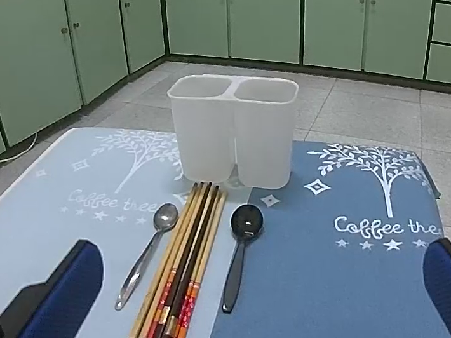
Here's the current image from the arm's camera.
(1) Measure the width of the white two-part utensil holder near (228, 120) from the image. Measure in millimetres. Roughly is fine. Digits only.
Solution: 141
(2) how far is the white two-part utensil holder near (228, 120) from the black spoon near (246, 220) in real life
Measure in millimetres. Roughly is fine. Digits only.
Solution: 117
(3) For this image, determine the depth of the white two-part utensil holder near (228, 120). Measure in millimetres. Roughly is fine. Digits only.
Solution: 448
